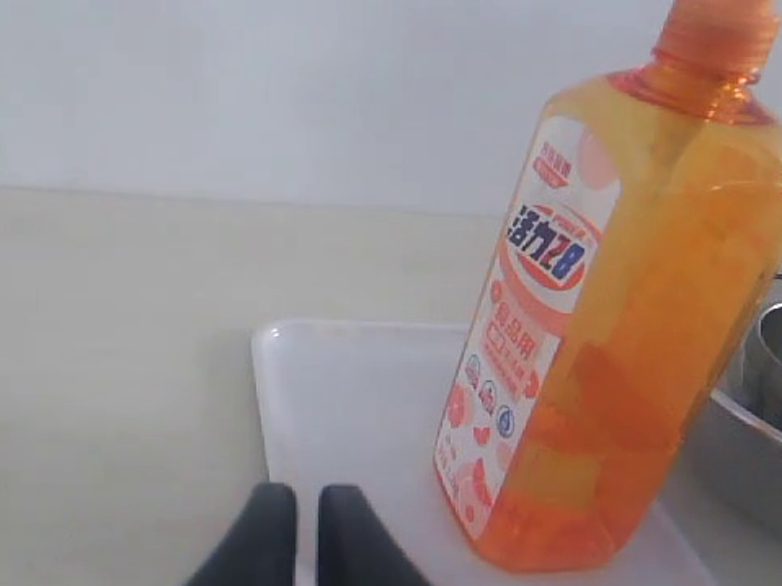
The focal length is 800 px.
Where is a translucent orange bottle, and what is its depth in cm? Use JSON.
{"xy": [662, 199], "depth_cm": 27.0}
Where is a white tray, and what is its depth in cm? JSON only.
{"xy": [350, 392], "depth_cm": 46.6}
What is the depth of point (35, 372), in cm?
44.3
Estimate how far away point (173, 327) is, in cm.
50.1
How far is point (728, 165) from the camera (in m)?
0.269
